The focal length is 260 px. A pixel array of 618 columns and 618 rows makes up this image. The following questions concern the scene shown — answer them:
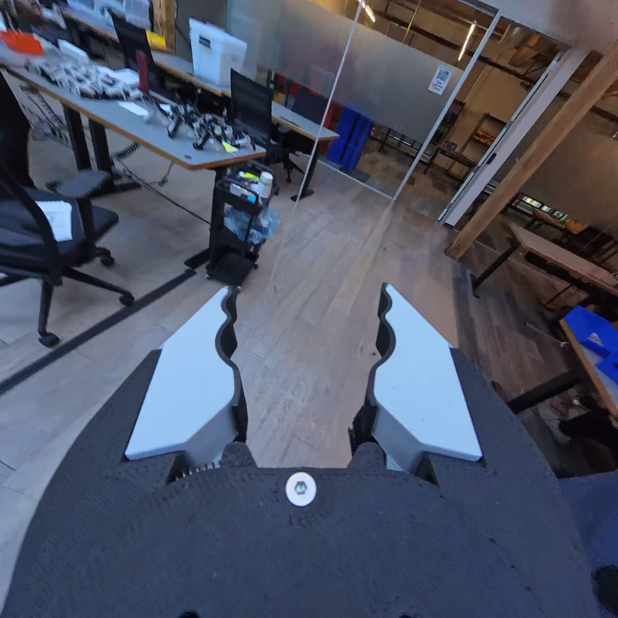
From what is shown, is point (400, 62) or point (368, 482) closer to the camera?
point (368, 482)

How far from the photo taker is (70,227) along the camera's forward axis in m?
1.134

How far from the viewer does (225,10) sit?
181.75 inches

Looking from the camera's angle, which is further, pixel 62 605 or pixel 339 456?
pixel 339 456

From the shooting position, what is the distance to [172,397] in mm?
73

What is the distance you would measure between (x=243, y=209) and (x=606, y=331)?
91.15 inches

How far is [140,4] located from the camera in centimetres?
307.0

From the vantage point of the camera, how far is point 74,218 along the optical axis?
3.865 feet

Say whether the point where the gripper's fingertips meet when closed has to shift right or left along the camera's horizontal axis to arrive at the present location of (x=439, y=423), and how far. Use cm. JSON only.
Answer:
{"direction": "right", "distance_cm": 3.4}

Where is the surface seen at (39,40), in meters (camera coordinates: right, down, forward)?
(-1.787, -1.780, 1.717)

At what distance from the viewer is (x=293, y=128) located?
8.756 ft

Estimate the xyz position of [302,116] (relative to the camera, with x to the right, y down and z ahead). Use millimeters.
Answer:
(-83, -2558, 3443)

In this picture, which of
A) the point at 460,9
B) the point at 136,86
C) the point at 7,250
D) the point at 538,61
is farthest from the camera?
the point at 538,61

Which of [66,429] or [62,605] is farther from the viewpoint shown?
[66,429]

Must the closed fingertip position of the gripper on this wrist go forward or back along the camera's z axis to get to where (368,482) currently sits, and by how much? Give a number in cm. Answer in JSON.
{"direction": "back", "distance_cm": 10.2}

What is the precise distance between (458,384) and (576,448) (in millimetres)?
2829

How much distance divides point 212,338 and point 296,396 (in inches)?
56.12

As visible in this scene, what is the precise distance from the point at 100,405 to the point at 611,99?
6486 millimetres

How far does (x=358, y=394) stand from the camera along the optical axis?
158.3 cm

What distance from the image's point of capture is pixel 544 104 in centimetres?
340.2

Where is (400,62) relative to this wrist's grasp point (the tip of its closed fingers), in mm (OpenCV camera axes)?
(1307, -3508, 3558)

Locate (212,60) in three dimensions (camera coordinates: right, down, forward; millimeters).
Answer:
(-1051, -2703, 2826)

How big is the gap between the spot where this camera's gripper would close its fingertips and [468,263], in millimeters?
4294

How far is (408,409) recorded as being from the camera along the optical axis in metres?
0.069

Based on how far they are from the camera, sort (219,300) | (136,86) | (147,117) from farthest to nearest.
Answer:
(136,86) > (147,117) > (219,300)

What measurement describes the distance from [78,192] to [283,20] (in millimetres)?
4943

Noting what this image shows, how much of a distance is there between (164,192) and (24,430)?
2.123 meters
